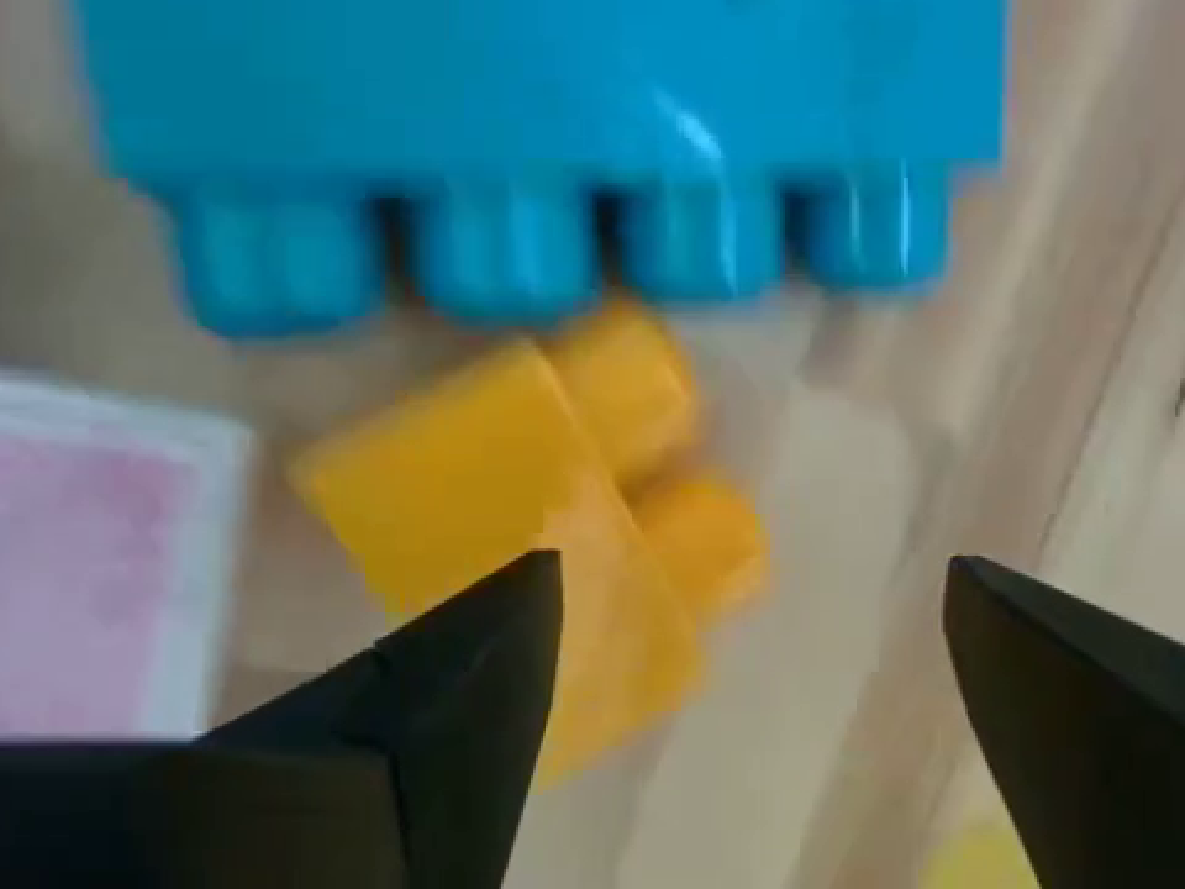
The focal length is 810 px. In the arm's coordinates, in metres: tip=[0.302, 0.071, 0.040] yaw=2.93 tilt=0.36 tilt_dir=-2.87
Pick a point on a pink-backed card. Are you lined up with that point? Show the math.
Pink-backed card: pixel (65, 490)
Where the gripper would land: (691, 529)
Offset right in the image ≈ -0.091 m
Offset up in the image ≈ 0.012 m
Image right, in the arm's axes = (cos(yaw), sin(yaw)) = (cos(2.93), sin(2.93)) = (-0.978, 0.210)
Image up, in the arm's axes = (-sin(yaw), cos(yaw)) = (-0.210, -0.978)
Move = offset right * image right + offset up * image up = -0.091 * (-0.978, 0.210) + 0.012 * (-0.210, -0.978) = (0.086, -0.031) m
Target = tip + move = (0.302, 0.071) + (0.086, -0.031) = (0.388, 0.040) m
Length of the move = sqrt(0.086^2 + (-0.031)^2) = 0.091 m
Lined up (within 0.02 m)? 0.091 >= 0.02, so no
